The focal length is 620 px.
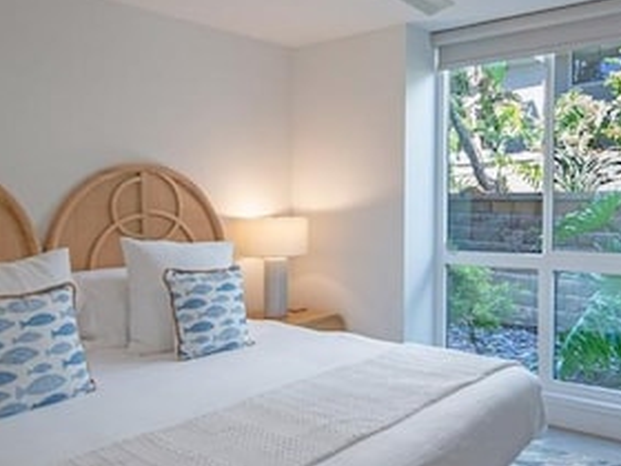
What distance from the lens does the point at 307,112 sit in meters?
4.38

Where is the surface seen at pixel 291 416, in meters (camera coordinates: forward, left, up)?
(2.07, 0.05, -0.59)

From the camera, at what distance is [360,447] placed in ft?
6.09

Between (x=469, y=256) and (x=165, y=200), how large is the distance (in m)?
1.94

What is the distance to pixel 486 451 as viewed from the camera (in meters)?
2.14

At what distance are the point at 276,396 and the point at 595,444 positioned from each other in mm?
2064

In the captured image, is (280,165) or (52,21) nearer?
(52,21)

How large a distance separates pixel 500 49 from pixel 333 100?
3.81 ft

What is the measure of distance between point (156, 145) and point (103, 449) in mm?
2206

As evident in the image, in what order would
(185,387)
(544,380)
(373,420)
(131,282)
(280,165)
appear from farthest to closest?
(280,165) → (544,380) → (131,282) → (185,387) → (373,420)

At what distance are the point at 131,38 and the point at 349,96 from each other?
1373 mm

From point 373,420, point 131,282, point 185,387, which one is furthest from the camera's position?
point 131,282

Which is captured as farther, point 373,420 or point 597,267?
point 597,267

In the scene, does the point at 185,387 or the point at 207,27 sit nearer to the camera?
the point at 185,387

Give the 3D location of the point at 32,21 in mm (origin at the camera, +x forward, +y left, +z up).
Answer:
(3201, 1344, 1052)

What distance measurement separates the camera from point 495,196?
3923 millimetres

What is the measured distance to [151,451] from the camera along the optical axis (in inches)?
72.7

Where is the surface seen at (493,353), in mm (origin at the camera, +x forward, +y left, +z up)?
(3991, -1209, -782)

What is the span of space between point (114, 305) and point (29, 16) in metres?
1.47

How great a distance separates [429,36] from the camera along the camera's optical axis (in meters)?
3.96

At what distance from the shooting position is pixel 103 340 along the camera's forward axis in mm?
3151

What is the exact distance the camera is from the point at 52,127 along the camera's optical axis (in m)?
3.32

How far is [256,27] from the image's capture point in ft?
12.9
